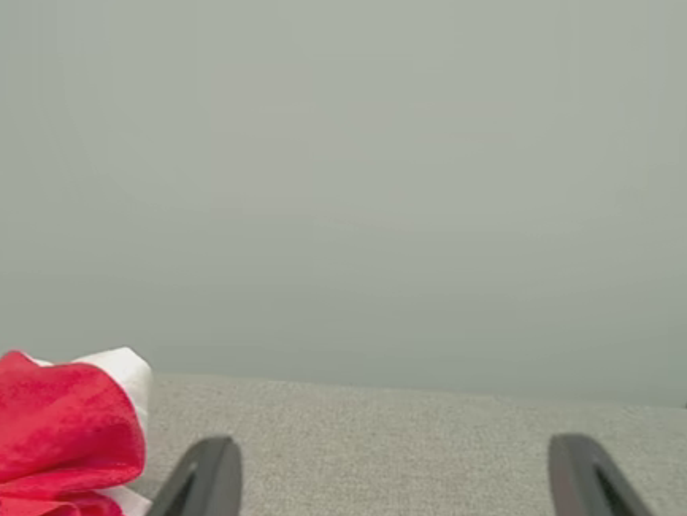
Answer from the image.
Between the spot at pixel [686, 329] and the spot at pixel [597, 508], what's the distance (m)? Answer in a sentence.
Answer: The real-world distance between the spot at pixel [686, 329] and the spot at pixel [597, 508] is approximately 0.702 m.
Along the viewing direction, how far away is the spot at pixel [686, 329] (m)? Answer in a sentence.
Answer: The depth of the spot at pixel [686, 329] is 0.718 m.
With the spot at pixel [581, 483] as zero, what's the depth of the spot at pixel [318, 262] (m)? Answer in a sentence.
Answer: In this image, the spot at pixel [318, 262] is behind the spot at pixel [581, 483] by roughly 0.644 m.
What depth would a depth sensor at the camera report for the spot at pixel [170, 378] (m)? Answer in a sentence.
Answer: The depth of the spot at pixel [170, 378] is 0.489 m.
i need the depth for the spot at pixel [597, 508]
Give it in m. Answer in a sentence.
Answer: The distance between the lens and the spot at pixel [597, 508] is 0.083 m.
Tell me how far into the scene the spot at pixel [413, 227] sits, measured from the camera. Give it in m. Answer in a sentence.
Answer: The range from the camera to the spot at pixel [413, 227] is 0.711 m.
depth of the spot at pixel [638, 48]
Give it in m. Answer in a sentence.
Answer: Along the camera's viewing axis, the spot at pixel [638, 48] is 0.643 m out.
distance from the spot at pixel [413, 227] to the spot at pixel [638, 48] (m)? Answer in a sentence.
Answer: The 3D distance between the spot at pixel [413, 227] and the spot at pixel [638, 48] comes to 0.235 m.
